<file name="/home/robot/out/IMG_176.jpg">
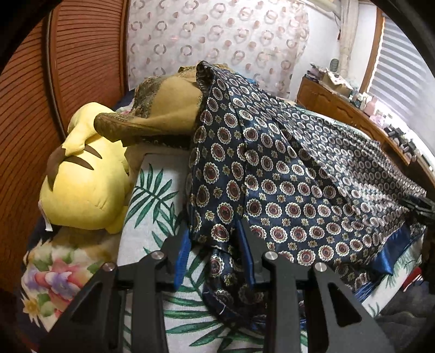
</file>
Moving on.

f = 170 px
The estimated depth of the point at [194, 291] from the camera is 9.4 cm.
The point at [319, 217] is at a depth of 13.4 cm.
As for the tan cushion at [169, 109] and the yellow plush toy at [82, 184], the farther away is the yellow plush toy.
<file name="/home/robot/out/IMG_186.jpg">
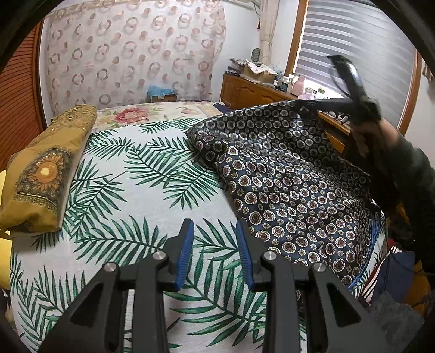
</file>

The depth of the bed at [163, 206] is 18.9 cm.
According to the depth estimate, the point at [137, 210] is 17.7 cm from the camera.
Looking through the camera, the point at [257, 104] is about 163.1 cm away.
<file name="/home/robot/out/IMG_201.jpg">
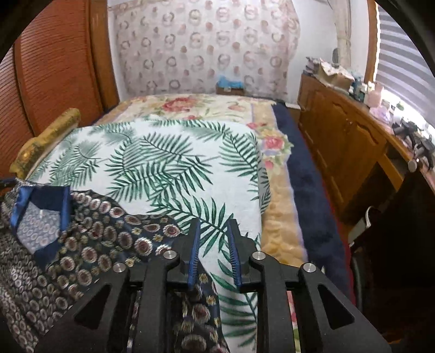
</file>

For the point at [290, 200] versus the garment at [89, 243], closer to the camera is the garment at [89, 243].
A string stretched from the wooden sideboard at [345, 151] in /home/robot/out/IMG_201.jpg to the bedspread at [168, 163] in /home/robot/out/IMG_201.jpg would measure 126.6 cm.
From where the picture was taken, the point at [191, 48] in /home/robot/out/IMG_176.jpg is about 148.2 cm away.
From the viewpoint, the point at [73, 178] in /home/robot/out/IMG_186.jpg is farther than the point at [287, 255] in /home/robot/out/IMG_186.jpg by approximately 3.2 cm.
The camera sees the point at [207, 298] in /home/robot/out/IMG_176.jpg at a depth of 9.0 cm.
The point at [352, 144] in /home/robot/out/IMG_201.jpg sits 87.1 cm from the camera.
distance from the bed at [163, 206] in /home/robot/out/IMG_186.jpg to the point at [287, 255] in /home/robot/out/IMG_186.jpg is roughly 15.0 cm
